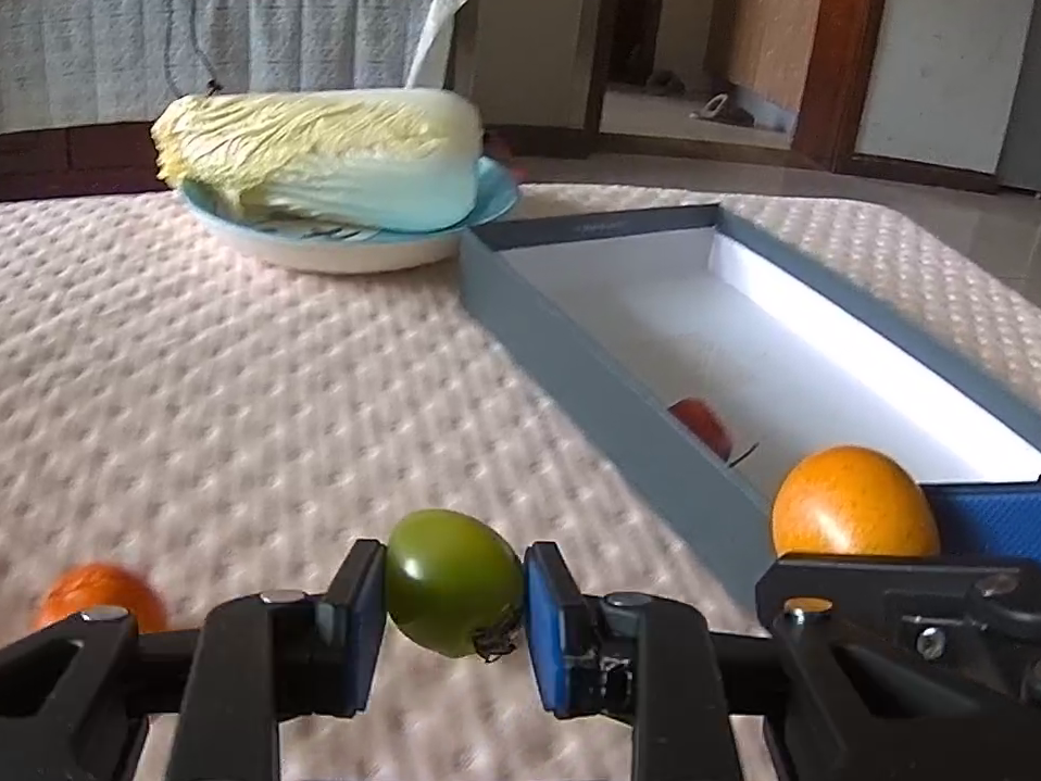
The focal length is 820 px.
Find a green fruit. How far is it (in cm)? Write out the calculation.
Pixel: (455, 580)
Edges: (450, 656), (458, 513)
Span in the image = √((458 - 450)² + (656 - 513)²) = 143 px
True span ≈ 2.7 cm
Depth = focal length × true span / span in the image = 820 × 2.7 / 143 = 15.5 cm
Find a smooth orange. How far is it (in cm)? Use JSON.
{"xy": [848, 496], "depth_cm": 14.1}
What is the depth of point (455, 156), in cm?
45.2
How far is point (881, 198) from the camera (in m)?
2.454
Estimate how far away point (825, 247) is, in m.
0.559
